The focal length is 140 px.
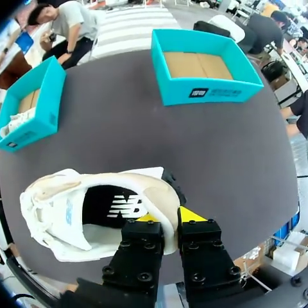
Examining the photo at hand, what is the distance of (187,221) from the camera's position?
0.085m

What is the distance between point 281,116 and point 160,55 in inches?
27.62

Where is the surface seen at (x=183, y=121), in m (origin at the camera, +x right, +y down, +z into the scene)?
(0.098, -0.109, 0.433)

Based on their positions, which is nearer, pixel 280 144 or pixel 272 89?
pixel 280 144

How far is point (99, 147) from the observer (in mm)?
409

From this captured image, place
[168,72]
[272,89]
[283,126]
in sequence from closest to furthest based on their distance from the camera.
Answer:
[168,72] < [283,126] < [272,89]

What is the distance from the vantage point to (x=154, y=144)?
1.366 ft

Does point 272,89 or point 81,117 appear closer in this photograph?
point 81,117

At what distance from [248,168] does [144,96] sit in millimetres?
465

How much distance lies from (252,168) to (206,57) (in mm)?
549

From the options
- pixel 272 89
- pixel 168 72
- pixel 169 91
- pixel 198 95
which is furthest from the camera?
pixel 272 89

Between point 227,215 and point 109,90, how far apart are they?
62.0 cm

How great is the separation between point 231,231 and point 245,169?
0.243 m

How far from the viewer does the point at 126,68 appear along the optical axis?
465 millimetres

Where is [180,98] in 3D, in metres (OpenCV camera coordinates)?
(0.082, -0.180, 0.403)

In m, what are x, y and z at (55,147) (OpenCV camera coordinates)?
(-0.367, -0.025, 0.402)

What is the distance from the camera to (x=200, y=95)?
39.3 centimetres

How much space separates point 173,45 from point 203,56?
0.534 feet

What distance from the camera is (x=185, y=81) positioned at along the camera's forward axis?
315 mm

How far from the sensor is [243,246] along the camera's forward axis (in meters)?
0.357

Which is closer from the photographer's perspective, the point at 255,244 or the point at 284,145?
the point at 255,244

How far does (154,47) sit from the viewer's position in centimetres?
38.0

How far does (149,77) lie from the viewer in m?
0.459
